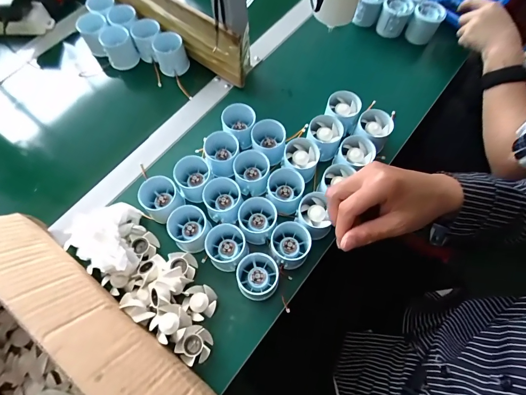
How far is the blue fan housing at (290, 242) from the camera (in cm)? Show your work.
Opposite edges: (290, 221), (290, 270)
True size ~ 6.6 cm
Size in pixels = 270 - 221 = 49 px
Focal length ~ 310 px
Depth = focal length * true size / size in pixels = 310 * 6.6 / 49 = 41.8 cm
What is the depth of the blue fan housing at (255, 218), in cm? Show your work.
Opposite edges: (257, 196), (257, 245)
True size ~ 6.7 cm
Size in pixels = 245 - 196 = 49 px
Depth = focal length * true size / size in pixels = 310 * 6.7 / 49 = 42.4 cm
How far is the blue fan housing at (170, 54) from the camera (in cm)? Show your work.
Opposite edges: (163, 32), (178, 76)
True size ~ 8.3 cm
Size in pixels = sqrt((178 - 163)**2 + (76 - 32)**2) = 46 px
Depth = focal length * true size / size in pixels = 310 * 8.3 / 46 = 55.9 cm
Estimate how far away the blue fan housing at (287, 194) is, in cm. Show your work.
Opposite edges: (285, 167), (285, 216)
True size ~ 7.0 cm
Size in pixels = 216 - 167 = 49 px
Depth = focal length * true size / size in pixels = 310 * 7.0 / 49 = 44.3 cm
